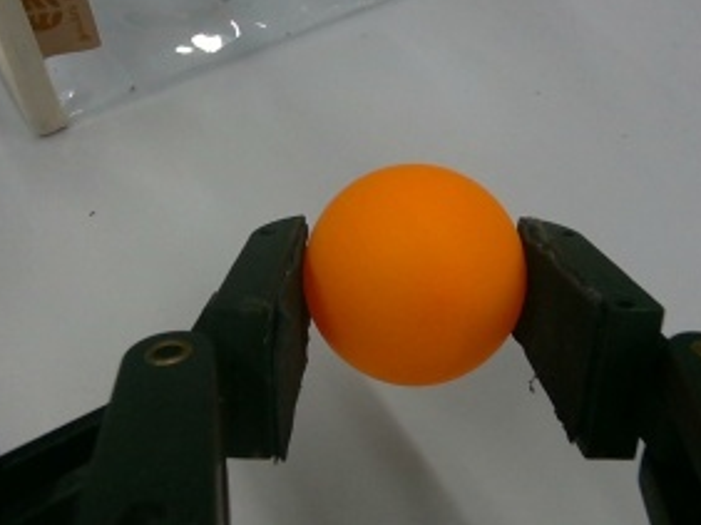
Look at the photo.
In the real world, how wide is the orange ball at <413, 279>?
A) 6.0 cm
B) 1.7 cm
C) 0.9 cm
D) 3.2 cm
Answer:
D
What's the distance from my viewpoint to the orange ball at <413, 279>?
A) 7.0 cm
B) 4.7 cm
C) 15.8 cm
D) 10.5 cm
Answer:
A
